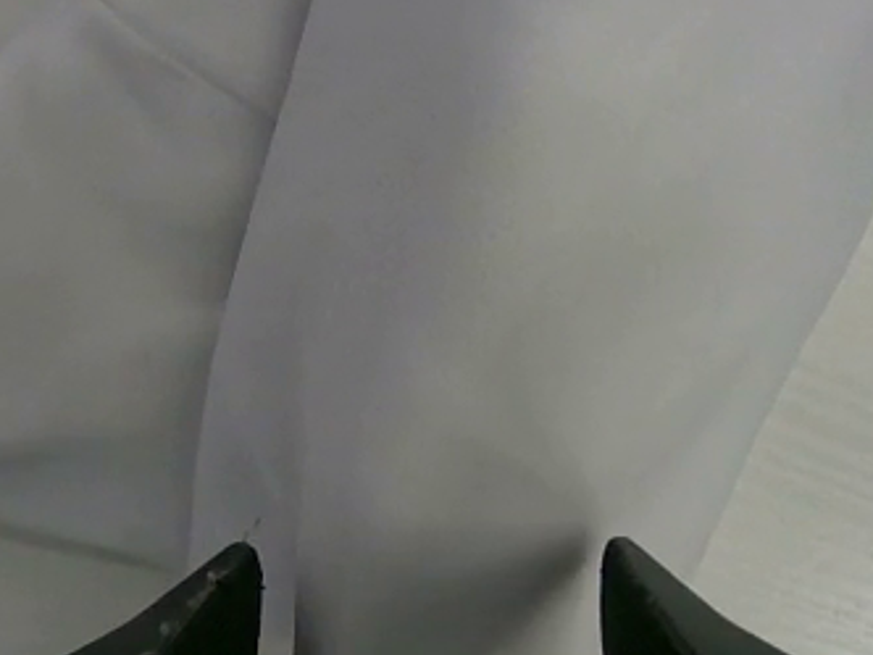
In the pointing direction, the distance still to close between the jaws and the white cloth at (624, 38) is 3.1 cm.
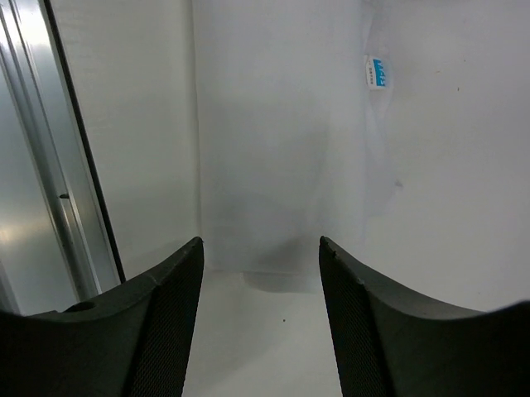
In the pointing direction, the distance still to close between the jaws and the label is 14.0 cm.
